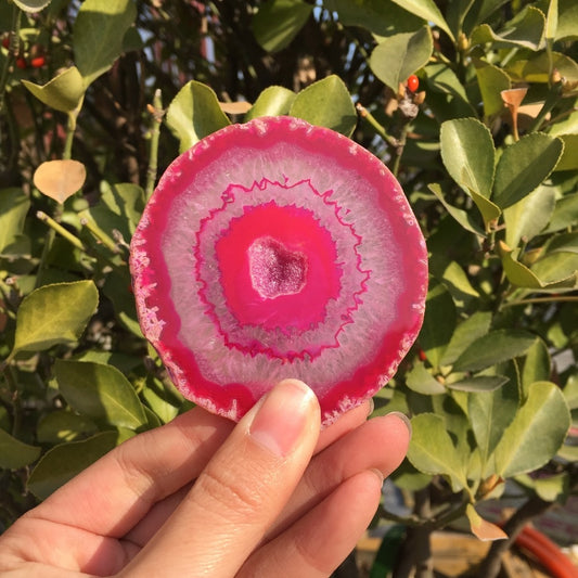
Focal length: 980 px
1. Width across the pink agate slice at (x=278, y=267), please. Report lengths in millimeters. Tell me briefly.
72 millimetres wide.
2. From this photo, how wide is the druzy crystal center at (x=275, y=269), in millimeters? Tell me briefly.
I'd put it at 13 millimetres.
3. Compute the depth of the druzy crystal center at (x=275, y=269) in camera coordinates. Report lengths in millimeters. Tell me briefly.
Estimated at 243 millimetres.
